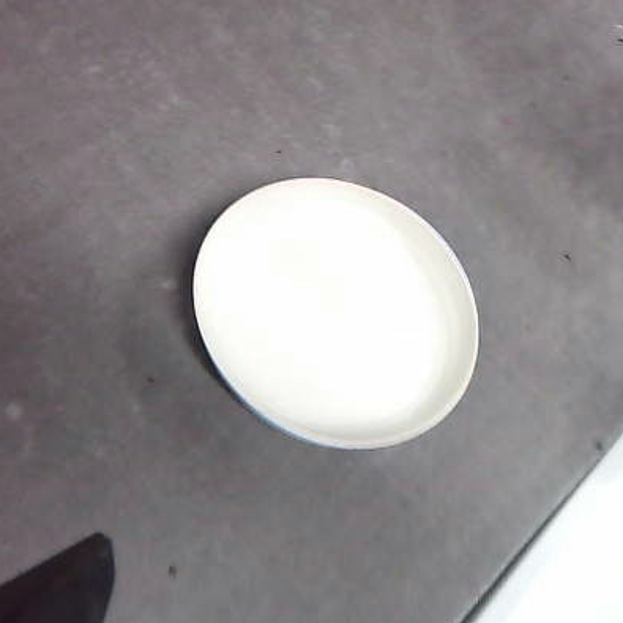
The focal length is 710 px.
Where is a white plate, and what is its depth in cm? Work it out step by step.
Location: (335, 309)
Endpoints: (196, 313), (475, 313)
Size in the image = 475 - 196 = 279 px
Actual size ≈ 19.8 cm
Depth = focal length × actual size / size in the image = 710 × 19.8 / 279 = 50.4 cm
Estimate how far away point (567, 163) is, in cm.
63.5
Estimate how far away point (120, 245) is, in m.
0.488
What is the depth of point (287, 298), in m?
0.502
